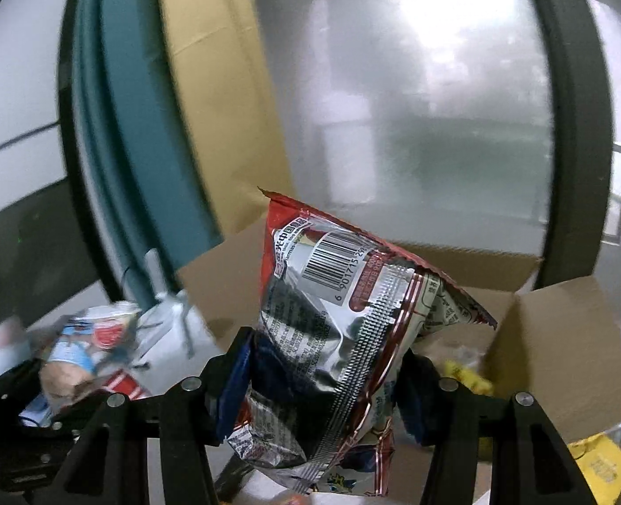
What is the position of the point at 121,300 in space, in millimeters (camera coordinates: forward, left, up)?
(549, 466, -113)

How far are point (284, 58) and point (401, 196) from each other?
28.8 cm

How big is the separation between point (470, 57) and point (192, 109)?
36.2 cm

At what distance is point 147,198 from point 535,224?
0.668 m

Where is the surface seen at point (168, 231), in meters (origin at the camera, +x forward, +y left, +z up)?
(0.492, 0.283, 0.043)

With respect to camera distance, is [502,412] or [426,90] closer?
[502,412]

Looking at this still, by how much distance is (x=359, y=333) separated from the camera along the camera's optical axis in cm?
7.8

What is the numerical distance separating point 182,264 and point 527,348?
606mm

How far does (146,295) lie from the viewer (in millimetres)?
561

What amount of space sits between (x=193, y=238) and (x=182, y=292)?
0.799 feet

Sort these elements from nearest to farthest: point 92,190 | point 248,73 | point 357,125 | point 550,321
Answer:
point 550,321, point 248,73, point 357,125, point 92,190

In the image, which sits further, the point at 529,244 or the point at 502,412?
the point at 529,244

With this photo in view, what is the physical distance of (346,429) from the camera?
0.255ft

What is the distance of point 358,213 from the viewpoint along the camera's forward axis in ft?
1.446

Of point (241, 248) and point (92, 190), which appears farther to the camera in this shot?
point (92, 190)

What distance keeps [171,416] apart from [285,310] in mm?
52

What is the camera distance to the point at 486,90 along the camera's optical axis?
0.247 m

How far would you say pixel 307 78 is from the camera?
35.9 cm

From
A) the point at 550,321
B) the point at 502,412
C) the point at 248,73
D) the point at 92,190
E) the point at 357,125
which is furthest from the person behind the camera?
the point at 92,190

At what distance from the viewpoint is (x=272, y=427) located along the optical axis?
92 millimetres

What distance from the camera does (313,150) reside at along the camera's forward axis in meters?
0.418

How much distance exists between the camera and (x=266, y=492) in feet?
0.721

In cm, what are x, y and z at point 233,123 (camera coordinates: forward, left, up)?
(31.0, 9.8, 16.3)
